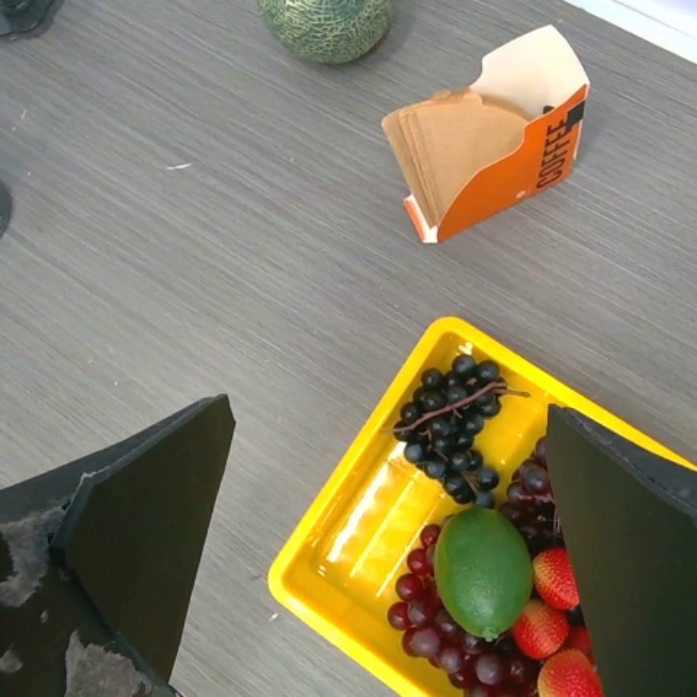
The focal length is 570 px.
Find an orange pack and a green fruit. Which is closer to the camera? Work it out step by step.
Orange pack: pixel (482, 145), depth ~ 45.2 cm
Green fruit: pixel (482, 555), depth ~ 36.1 cm
Compare the depths: 36.1 < 45.2
Closer: green fruit
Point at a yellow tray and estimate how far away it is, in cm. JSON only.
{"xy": [333, 574], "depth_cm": 46.6}
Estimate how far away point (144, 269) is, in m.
0.534
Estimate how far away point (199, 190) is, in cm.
54.1
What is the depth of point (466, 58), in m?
0.532
